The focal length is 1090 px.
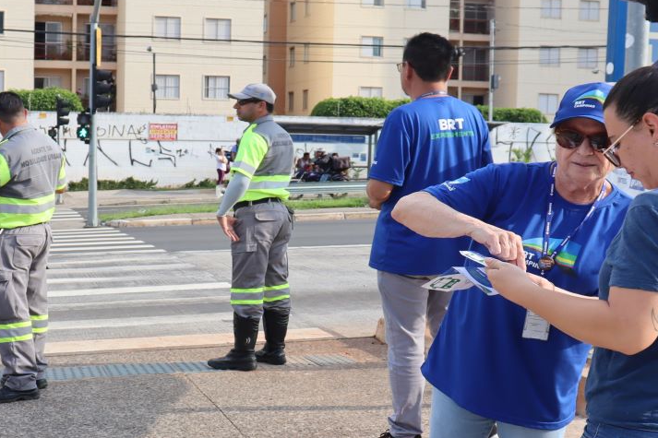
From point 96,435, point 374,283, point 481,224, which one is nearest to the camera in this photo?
point 481,224

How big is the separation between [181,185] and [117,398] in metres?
38.4

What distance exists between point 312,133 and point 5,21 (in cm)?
2192

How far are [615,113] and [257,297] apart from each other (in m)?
4.86

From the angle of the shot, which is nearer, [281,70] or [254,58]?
[254,58]

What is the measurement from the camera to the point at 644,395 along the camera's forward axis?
2414 mm

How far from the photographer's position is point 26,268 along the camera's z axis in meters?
6.41

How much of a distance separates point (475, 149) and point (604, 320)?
2.97m

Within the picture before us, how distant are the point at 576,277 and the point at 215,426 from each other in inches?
120

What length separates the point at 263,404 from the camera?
6287mm

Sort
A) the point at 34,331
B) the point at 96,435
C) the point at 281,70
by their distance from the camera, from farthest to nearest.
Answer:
the point at 281,70, the point at 34,331, the point at 96,435

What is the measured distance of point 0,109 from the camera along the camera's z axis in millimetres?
6439

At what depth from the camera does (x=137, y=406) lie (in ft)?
20.3

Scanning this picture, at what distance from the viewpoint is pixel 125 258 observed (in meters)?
16.2

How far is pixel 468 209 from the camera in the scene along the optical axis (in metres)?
3.32

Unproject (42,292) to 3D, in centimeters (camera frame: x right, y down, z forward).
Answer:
(-176, 45, 661)

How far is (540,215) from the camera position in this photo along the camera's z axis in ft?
10.8

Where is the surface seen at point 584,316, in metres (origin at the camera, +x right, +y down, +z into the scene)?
(0.56, 0.21, 2.41)

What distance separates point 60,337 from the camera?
30.4ft

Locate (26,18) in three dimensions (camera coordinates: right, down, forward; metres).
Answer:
(-14.27, -9.44, 51.08)

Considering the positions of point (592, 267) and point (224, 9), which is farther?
point (224, 9)

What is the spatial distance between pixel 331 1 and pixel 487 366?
5547 centimetres

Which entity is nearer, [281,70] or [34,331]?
[34,331]
